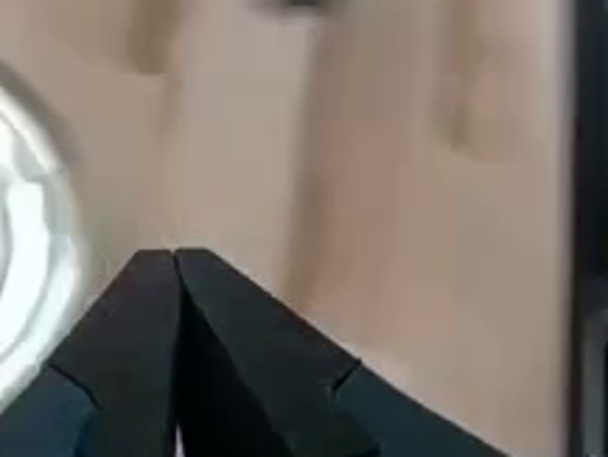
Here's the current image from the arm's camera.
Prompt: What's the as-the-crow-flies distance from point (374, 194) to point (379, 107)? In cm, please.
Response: 2.9 centimeters

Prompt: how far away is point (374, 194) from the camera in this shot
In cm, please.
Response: 27.6 centimeters

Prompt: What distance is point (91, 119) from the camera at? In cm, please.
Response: 23.6 centimeters

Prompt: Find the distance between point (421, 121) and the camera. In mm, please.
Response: 293 millimeters

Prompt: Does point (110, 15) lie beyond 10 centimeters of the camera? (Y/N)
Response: Y

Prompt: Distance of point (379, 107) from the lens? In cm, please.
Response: 28.6 centimeters

